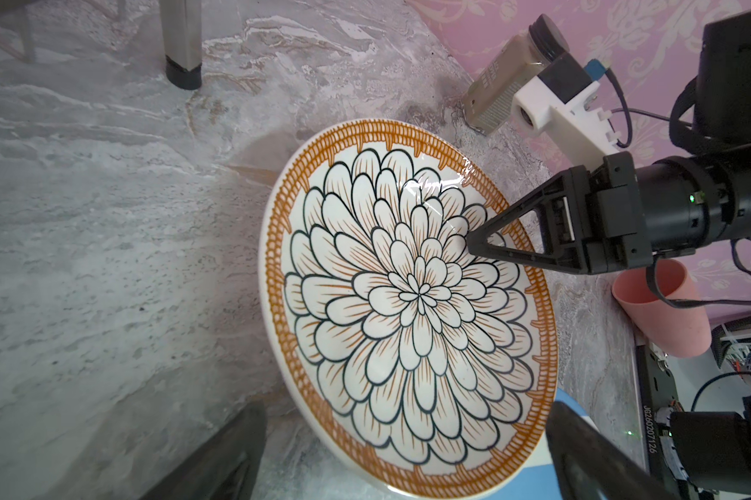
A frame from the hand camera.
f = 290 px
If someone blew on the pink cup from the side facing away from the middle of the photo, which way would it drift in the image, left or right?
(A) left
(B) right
A
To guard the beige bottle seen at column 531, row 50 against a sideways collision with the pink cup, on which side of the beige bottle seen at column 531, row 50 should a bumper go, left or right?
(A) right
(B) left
A
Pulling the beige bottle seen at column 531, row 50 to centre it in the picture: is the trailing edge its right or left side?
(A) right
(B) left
A
